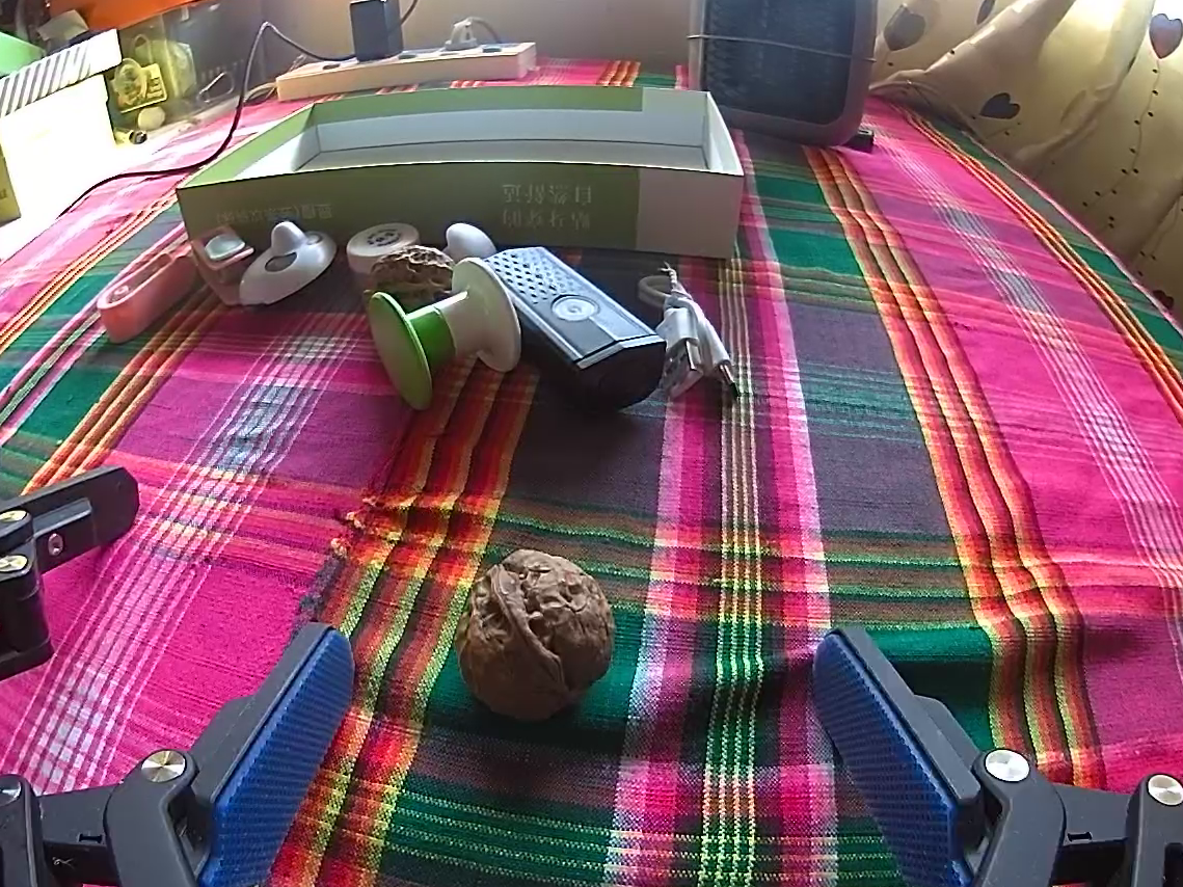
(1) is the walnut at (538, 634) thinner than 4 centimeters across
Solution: Yes.
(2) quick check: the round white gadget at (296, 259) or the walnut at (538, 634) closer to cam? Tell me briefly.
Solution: Should be the walnut.
